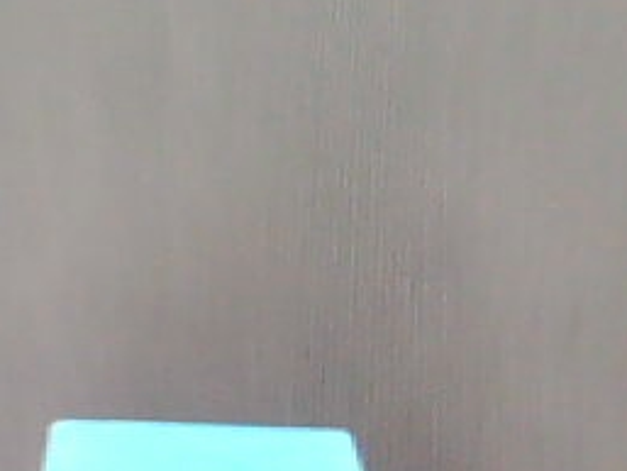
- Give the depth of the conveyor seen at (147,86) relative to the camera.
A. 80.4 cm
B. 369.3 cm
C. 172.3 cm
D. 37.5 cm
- D
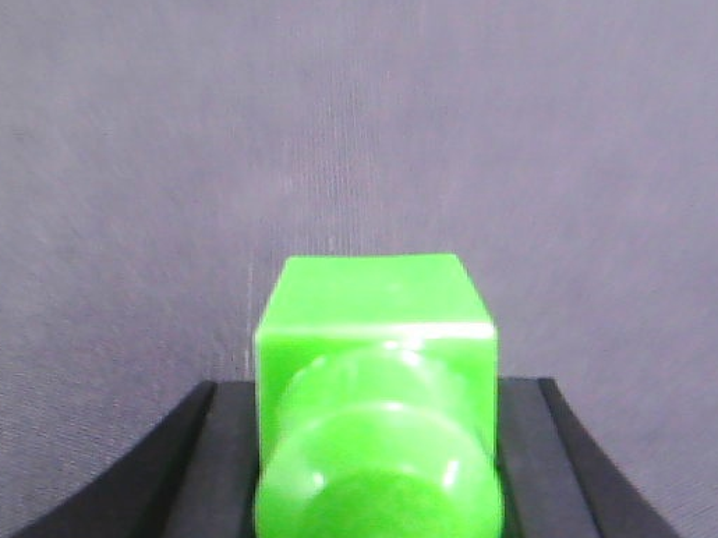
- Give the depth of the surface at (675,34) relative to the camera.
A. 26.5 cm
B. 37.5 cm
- B
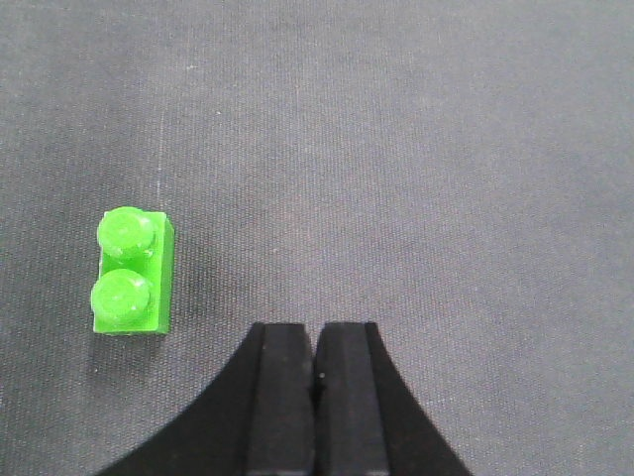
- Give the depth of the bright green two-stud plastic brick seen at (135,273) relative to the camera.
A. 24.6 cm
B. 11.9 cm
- A
